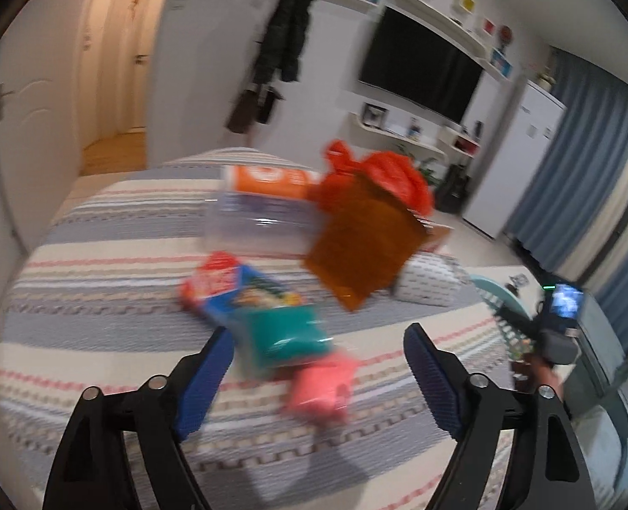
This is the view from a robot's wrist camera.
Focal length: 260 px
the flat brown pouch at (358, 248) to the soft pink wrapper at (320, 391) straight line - 0.13 m
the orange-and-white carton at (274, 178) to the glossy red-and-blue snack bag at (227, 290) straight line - 0.14 m
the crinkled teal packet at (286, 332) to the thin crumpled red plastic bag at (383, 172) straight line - 0.18 m
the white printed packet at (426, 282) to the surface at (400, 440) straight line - 0.17 m
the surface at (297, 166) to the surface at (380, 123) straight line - 1.63 m
